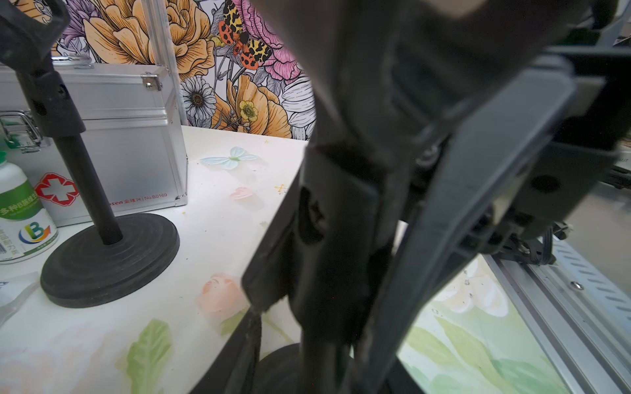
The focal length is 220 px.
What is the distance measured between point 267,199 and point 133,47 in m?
0.571

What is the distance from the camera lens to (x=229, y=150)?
0.518m

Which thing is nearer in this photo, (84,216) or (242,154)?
(84,216)

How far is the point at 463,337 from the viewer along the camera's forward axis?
0.193 metres

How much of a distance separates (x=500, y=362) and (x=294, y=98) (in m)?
0.629

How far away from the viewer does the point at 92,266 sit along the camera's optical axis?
20.9 centimetres

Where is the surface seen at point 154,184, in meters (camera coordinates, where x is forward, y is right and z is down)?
(0.299, -0.208, -0.008)

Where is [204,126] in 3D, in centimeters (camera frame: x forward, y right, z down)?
(73.8, -34.8, -20.1)

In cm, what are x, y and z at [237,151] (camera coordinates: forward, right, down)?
(51.6, -16.6, -8.6)

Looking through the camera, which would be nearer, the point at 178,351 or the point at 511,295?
the point at 178,351

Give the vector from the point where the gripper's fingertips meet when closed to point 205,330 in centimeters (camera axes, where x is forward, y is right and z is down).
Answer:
(9.0, -8.7, 5.9)

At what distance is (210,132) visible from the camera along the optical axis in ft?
1.996

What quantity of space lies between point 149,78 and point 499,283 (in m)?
0.443

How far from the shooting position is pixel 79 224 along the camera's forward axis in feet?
0.920

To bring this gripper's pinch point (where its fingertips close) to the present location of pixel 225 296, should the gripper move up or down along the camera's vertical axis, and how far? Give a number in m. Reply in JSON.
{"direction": "down", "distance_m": 0.044}

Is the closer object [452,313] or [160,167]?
[452,313]

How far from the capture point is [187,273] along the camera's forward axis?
23.1cm

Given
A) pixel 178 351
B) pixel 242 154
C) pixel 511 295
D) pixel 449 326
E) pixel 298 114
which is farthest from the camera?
pixel 298 114

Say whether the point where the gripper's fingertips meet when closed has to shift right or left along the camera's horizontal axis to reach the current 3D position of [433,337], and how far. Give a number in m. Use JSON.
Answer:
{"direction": "right", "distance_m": 0.108}

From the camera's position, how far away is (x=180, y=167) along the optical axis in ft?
1.033

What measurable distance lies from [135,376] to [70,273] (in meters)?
0.120

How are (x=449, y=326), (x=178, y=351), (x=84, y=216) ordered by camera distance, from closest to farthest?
(x=178, y=351) → (x=449, y=326) → (x=84, y=216)

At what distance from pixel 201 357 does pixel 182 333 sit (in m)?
0.028

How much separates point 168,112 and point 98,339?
0.237 meters

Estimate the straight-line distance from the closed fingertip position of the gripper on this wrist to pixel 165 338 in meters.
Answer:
0.155

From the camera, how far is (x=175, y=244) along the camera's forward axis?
9.82 inches

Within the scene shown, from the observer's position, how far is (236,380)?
63 millimetres
